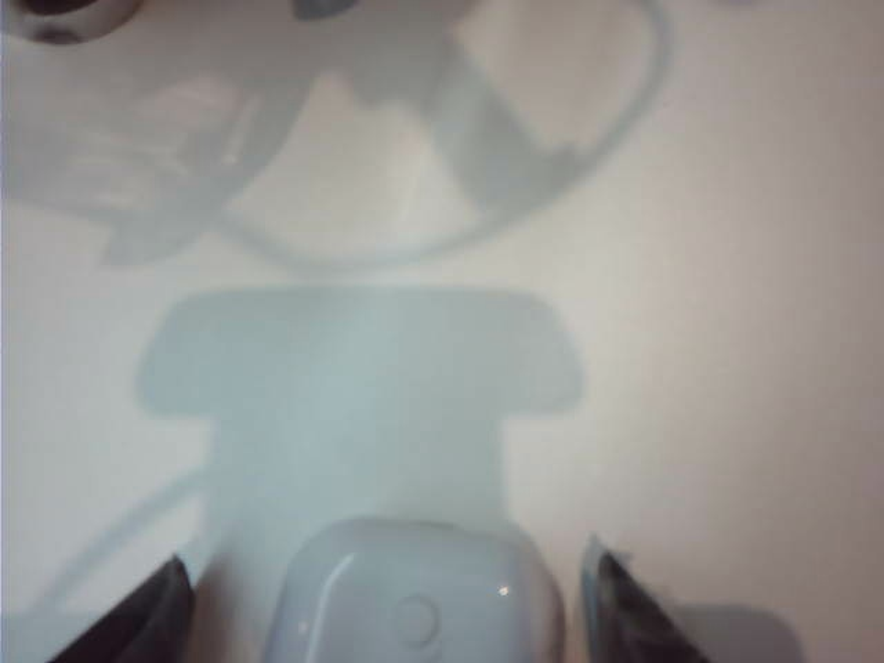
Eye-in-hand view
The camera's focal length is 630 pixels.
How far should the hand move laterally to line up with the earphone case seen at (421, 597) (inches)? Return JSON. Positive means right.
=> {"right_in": 0.2}
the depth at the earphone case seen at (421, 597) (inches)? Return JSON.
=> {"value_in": 3.4}
